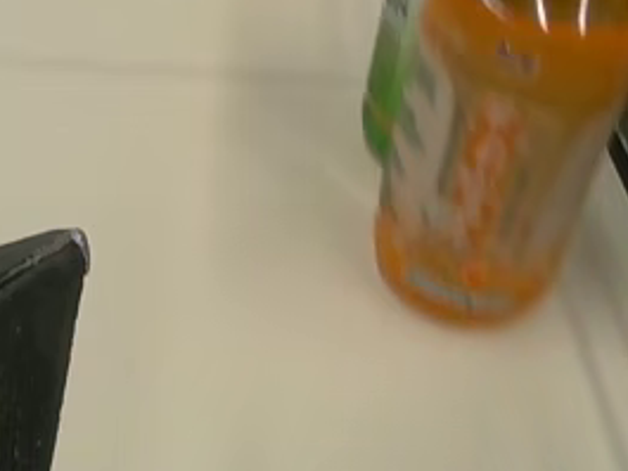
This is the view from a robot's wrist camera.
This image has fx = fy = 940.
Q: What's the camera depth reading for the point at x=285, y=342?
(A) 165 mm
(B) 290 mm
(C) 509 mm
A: (B) 290 mm
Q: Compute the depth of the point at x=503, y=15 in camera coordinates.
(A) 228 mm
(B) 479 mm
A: (A) 228 mm
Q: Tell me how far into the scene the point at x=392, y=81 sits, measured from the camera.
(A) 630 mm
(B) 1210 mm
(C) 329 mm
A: (C) 329 mm
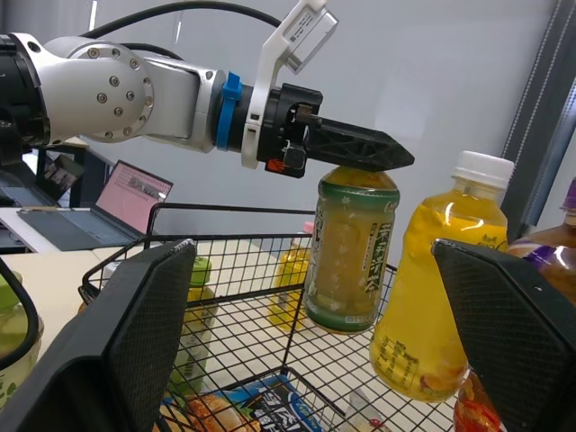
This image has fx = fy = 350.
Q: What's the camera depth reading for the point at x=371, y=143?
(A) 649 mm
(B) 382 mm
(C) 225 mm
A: (C) 225 mm
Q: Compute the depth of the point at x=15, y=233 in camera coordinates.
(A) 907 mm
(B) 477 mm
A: (A) 907 mm
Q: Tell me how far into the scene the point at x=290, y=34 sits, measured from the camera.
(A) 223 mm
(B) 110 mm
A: (A) 223 mm
